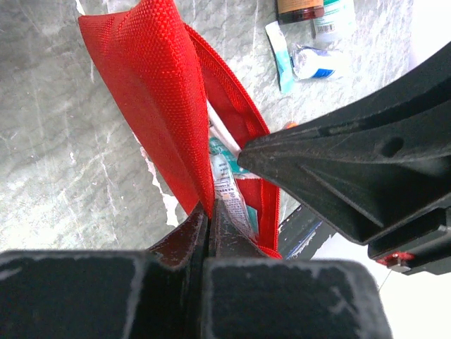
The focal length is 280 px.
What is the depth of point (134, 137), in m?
0.218
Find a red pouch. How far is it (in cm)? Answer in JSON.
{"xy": [158, 70], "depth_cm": 8.8}
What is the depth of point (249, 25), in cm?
26.8
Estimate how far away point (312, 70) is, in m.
0.309
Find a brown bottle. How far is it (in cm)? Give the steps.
Pixel: (293, 10)
Edges: (278, 12), (323, 12)
Size in pixels = 323 - 278 = 45 px
Real size ≈ 4.5 cm
Distance from the camera = focal length · real size / size in pixels = 280 · 4.5 / 45 = 28.0 cm
